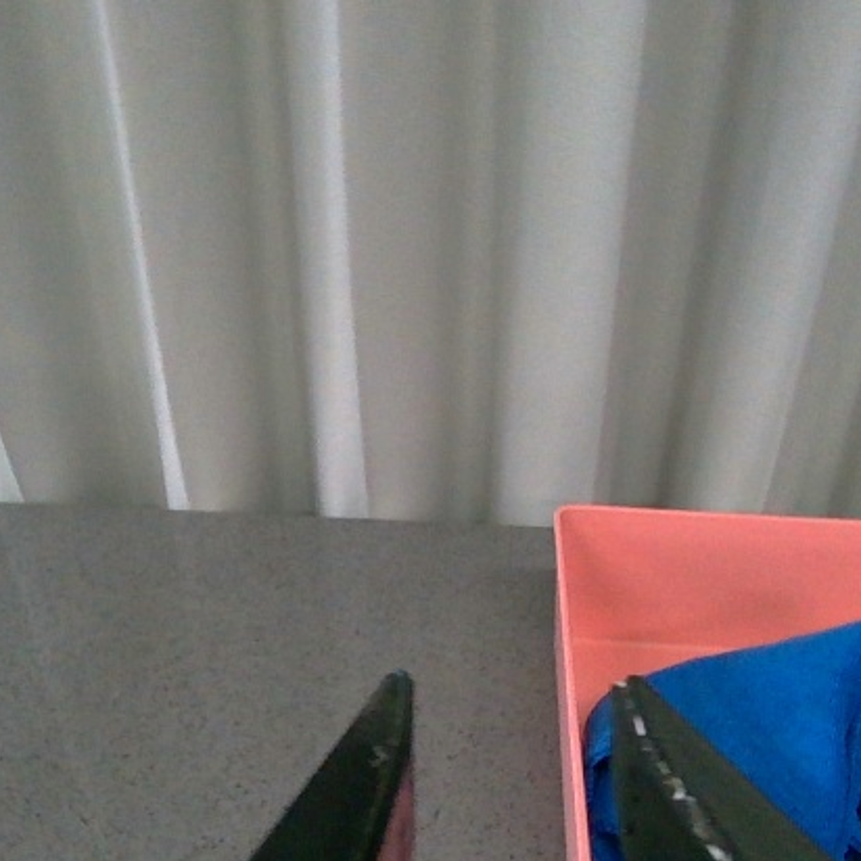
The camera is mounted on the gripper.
The forward distance from the fingertips along the gripper's axis to the blue towel seen at (845, 776) is 19 centimeters.
I need to move sideways to line up with the blue towel seen at (845, 776), and the move is 18 centimeters right.
In the wrist camera image, the vertical offset of the blue towel seen at (845, 776) from the gripper's pointing line is 22 centimeters down.
